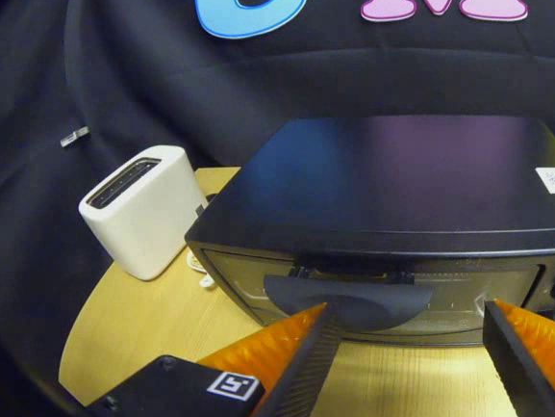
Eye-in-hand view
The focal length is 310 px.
Prompt: what is distance between the pale wood table at (399,411) and the spot at (159,127)
Response: 93.4 centimetres.

Prompt: what is distance between the spot at (296,192) and the black toaster oven at (409,210)
Response: 9.2 centimetres.

Prompt: what is distance between the spot at (425,176) and the spot at (222,276)
Response: 19.2 centimetres.

Prompt: what is distance between the spot at (323,242) and the spot at (312,330)
Response: 8.0 centimetres.

